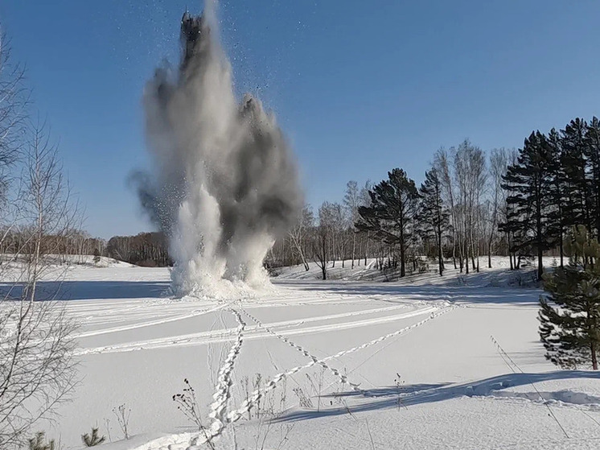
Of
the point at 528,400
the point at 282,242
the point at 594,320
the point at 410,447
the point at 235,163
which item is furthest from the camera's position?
the point at 282,242

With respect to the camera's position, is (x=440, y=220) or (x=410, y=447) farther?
(x=440, y=220)

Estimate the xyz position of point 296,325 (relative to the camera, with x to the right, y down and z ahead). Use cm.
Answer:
(-12, 333, 1486)

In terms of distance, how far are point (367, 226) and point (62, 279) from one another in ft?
124

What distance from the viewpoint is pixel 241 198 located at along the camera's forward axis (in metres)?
28.7

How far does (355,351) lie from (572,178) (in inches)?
1064

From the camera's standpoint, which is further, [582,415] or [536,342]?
[536,342]

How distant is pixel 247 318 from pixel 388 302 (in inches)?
343

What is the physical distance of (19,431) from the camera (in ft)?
17.1

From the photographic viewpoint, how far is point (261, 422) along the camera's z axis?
4.86m

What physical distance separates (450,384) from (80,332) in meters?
10.9

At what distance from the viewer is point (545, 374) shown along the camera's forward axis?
603 centimetres

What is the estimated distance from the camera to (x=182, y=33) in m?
27.3

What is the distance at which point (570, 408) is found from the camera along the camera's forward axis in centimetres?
391

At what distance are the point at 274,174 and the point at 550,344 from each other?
70.8ft

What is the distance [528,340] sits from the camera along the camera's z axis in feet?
40.2

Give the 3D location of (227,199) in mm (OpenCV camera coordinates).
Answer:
(-4571, -1616, 28188)

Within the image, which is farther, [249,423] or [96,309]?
[96,309]

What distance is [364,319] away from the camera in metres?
16.3

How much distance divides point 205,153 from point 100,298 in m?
10.1

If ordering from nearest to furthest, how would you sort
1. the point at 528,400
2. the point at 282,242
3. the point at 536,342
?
the point at 528,400 → the point at 536,342 → the point at 282,242

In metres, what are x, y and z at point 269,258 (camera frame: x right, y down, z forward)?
(-4.63, 4.93, 67.12)

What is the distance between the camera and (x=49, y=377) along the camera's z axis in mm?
7141
